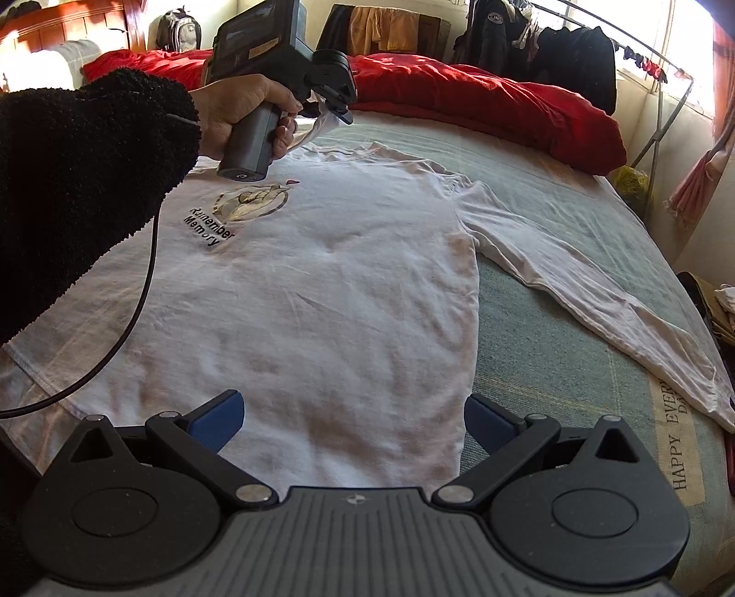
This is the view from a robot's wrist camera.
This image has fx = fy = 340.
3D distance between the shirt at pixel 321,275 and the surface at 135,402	16.3 cm
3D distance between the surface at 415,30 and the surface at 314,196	166.8 cm
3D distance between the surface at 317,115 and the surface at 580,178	63.1 cm
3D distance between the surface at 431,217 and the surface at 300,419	24.5 cm
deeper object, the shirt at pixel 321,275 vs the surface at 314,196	the surface at 314,196
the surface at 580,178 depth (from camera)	61.6 cm
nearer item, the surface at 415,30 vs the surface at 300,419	the surface at 300,419
